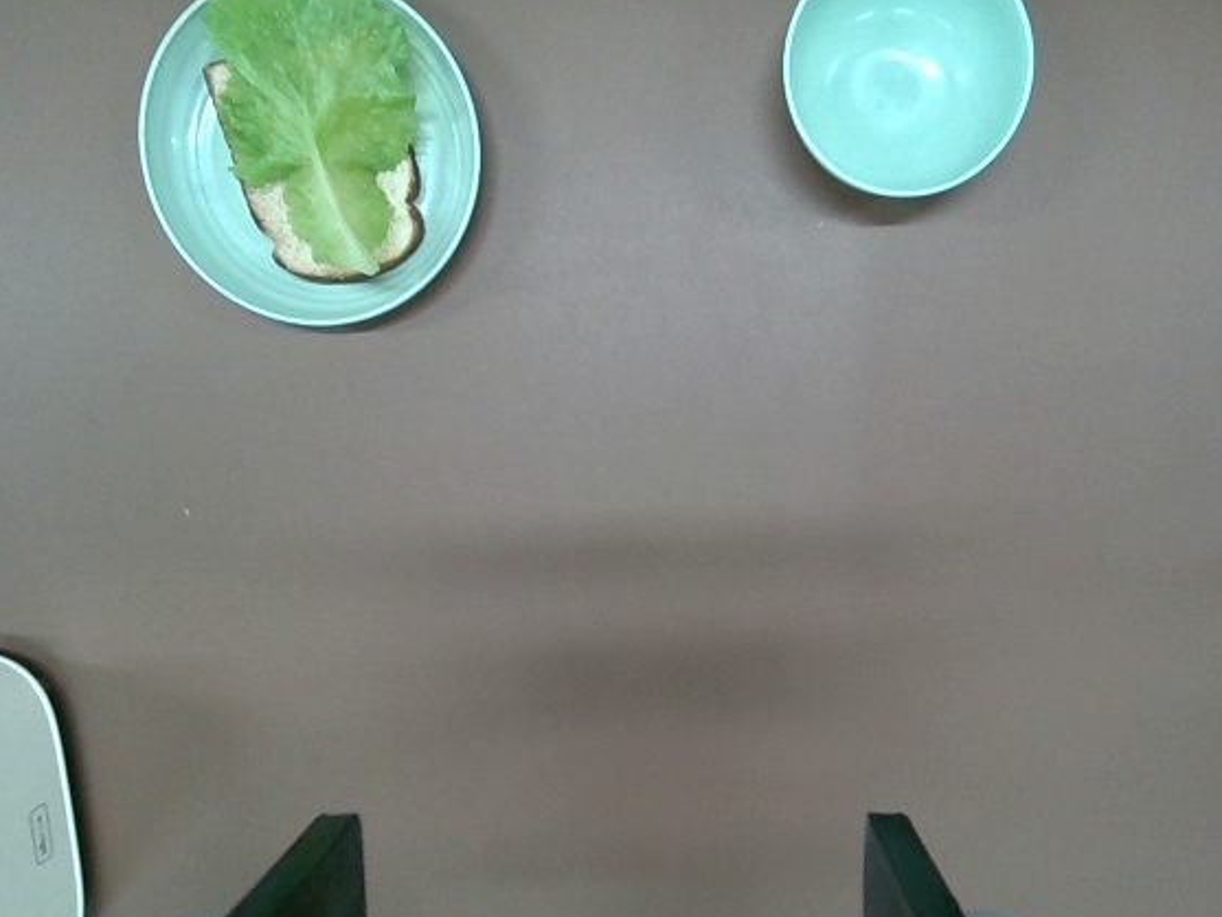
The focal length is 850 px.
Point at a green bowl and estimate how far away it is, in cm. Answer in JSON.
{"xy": [909, 69], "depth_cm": 49.1}
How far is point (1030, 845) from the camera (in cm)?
57.9
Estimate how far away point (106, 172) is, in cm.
52.0
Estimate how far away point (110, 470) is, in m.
0.550
